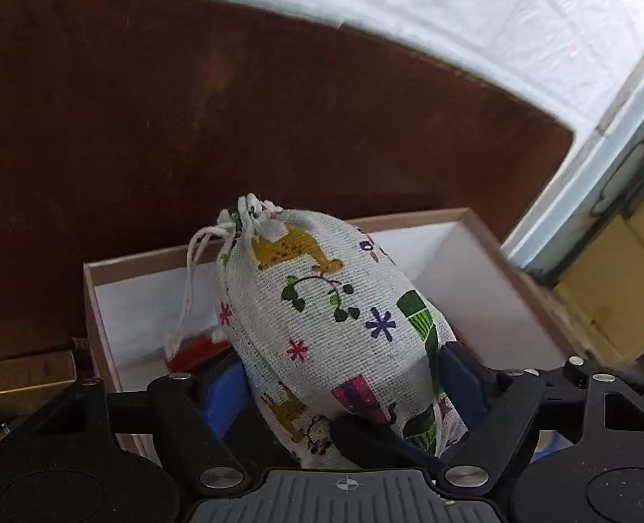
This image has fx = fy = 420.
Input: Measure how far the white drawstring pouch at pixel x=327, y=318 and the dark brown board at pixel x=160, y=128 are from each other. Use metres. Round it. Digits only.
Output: 0.11
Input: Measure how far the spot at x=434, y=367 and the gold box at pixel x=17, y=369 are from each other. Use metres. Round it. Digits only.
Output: 0.24
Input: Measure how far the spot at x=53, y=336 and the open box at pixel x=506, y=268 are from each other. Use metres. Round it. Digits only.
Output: 0.34
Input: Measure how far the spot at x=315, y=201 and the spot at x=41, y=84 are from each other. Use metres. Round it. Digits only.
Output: 0.17
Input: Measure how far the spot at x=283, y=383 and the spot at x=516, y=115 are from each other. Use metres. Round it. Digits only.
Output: 0.28
